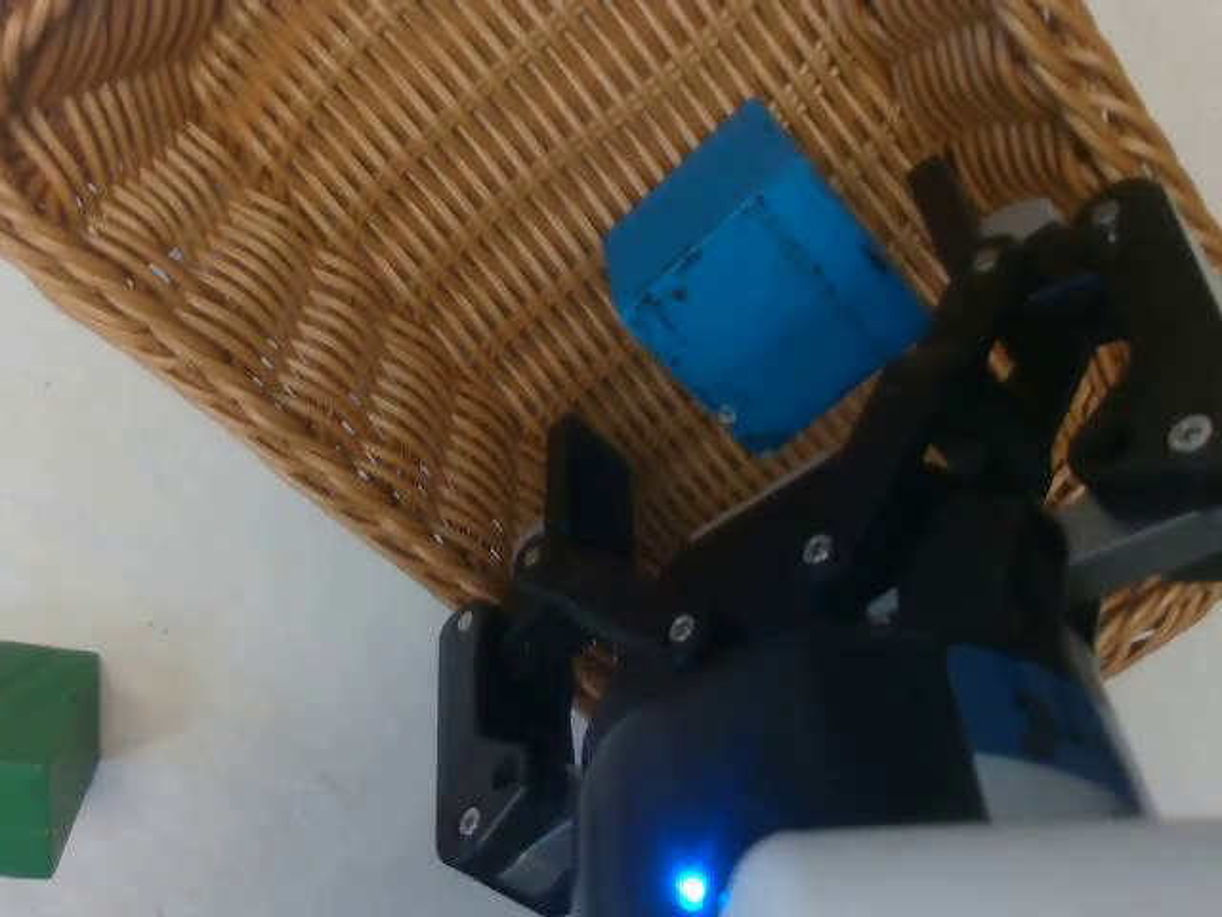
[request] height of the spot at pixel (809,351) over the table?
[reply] The spot at pixel (809,351) is 6.6 centimeters above the table.
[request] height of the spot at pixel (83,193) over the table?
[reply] Relative to the table, the height of the spot at pixel (83,193) is 5.3 centimeters.
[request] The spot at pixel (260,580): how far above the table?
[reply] The spot at pixel (260,580) is 0.0 centimeters above the table.
